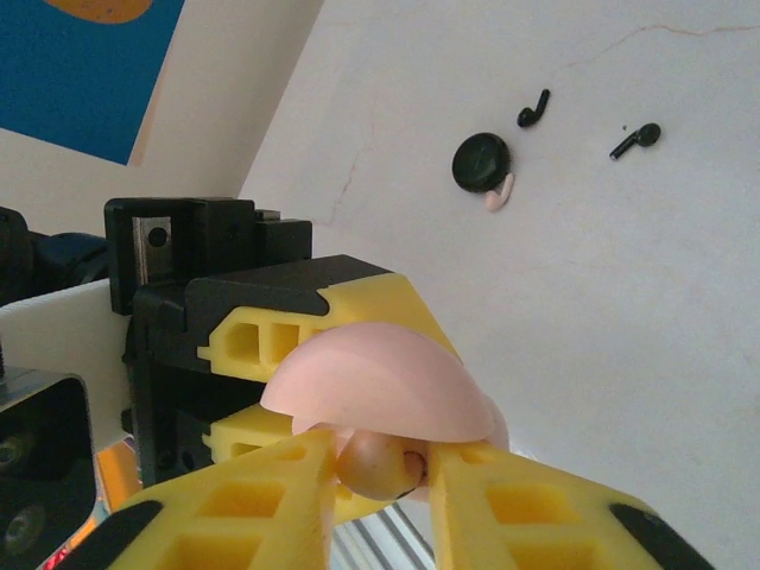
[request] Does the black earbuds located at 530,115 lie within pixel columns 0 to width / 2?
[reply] no
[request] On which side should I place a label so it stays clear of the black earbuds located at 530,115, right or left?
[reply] left
